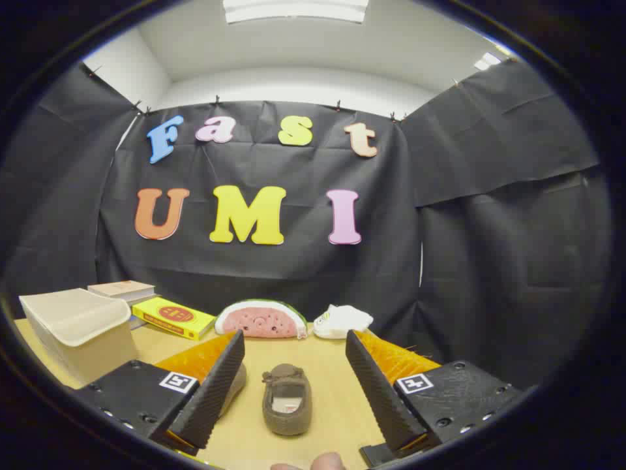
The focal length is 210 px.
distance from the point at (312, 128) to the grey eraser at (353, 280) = no grey eraser in view
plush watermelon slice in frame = true
